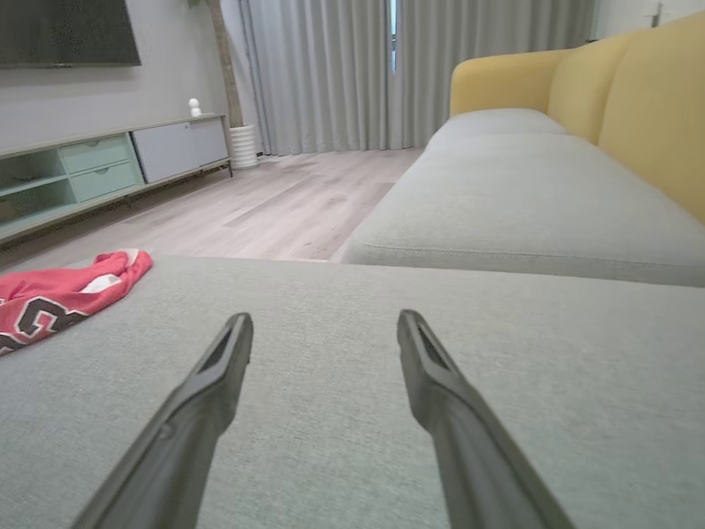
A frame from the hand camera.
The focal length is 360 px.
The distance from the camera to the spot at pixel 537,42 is 9.9 feet.
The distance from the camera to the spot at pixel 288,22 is 11.4 feet.
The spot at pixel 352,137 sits 12.2 feet from the camera.
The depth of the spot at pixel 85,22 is 6.7 feet.
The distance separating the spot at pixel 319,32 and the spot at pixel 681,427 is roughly 13.0 feet.
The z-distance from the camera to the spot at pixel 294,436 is 0.7 feet.
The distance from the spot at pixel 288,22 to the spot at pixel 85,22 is 6.3 feet.
